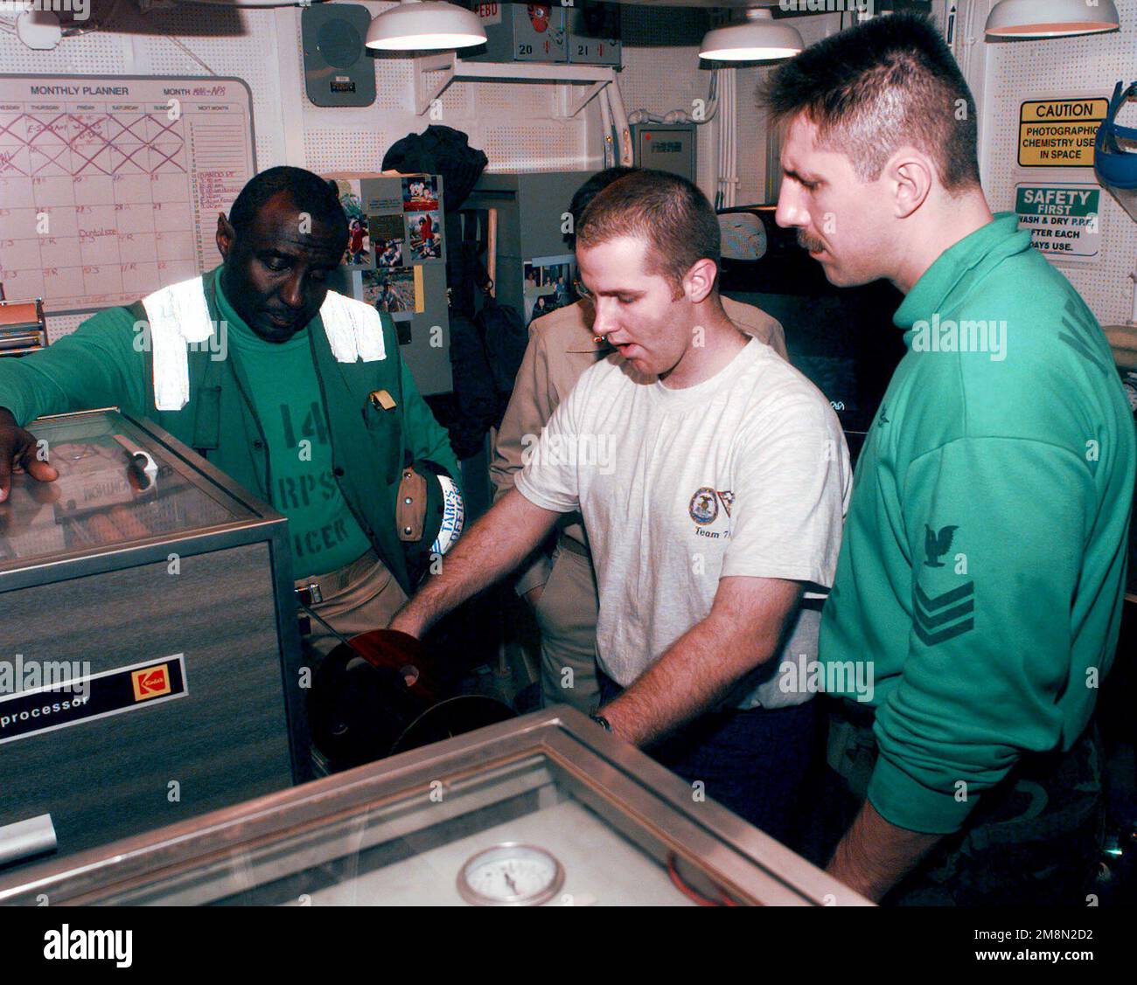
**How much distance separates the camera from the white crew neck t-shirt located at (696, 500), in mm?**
2069mm

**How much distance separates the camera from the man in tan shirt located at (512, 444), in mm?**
2824mm

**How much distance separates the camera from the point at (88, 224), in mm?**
3517mm

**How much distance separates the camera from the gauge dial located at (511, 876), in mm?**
1422mm

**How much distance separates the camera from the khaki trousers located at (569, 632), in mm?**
2735mm

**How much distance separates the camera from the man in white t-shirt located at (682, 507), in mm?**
2081mm

